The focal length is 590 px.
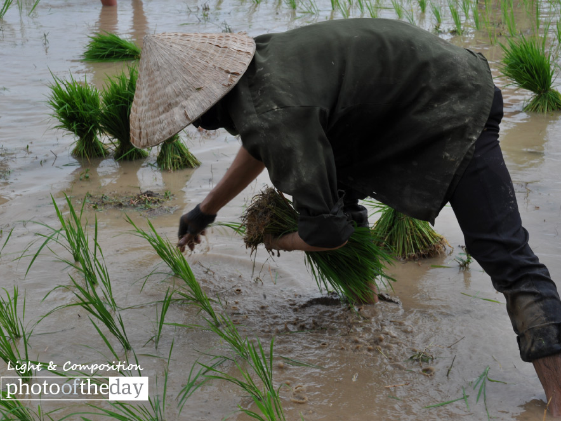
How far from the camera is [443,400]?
212 centimetres

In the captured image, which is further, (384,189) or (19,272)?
(19,272)

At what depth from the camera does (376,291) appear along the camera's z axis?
2.76 m

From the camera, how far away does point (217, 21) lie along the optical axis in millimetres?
8332

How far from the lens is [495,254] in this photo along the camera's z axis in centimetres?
197

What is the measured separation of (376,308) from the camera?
2687 mm

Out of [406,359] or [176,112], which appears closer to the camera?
[176,112]

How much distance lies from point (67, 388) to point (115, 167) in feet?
7.91

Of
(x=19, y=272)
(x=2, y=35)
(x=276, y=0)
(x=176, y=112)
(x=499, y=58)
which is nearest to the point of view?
(x=176, y=112)

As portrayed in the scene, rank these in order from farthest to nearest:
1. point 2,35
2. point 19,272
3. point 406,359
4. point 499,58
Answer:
point 2,35 → point 499,58 → point 19,272 → point 406,359

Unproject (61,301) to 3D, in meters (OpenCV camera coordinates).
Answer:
(-0.99, 0.42, 2.70)

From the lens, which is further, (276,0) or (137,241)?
(276,0)

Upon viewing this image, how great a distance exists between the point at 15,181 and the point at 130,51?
2945mm

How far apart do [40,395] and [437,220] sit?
7.52 feet

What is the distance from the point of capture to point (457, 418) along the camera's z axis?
2.03 meters

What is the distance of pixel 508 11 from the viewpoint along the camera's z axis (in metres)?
7.52

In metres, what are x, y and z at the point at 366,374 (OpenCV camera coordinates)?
(0.33, 0.63, 2.26)

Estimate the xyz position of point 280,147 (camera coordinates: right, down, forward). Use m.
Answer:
(0.00, -0.20, 1.85)

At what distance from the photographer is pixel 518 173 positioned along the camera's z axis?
382 centimetres

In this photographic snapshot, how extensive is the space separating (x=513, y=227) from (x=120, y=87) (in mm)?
2992

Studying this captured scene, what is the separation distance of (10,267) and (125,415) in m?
1.38

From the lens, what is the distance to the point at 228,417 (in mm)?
2031

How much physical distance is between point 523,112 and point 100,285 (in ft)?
12.0
